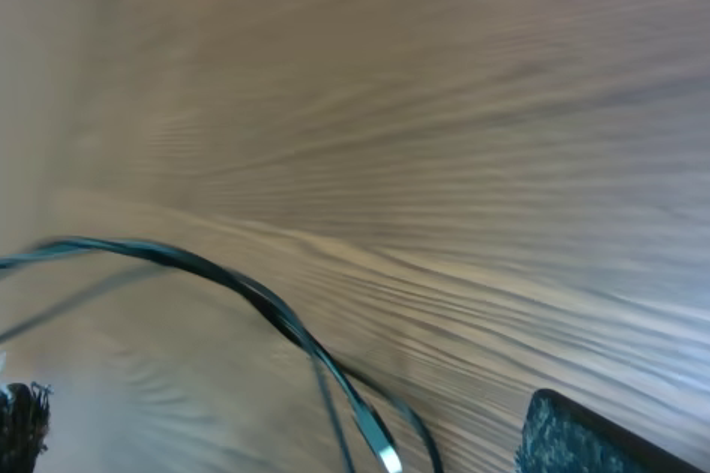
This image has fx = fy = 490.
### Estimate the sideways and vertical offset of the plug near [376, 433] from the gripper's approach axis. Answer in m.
0.050 m to the right; 0.155 m down.

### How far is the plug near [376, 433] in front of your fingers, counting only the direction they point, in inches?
5.5 in.

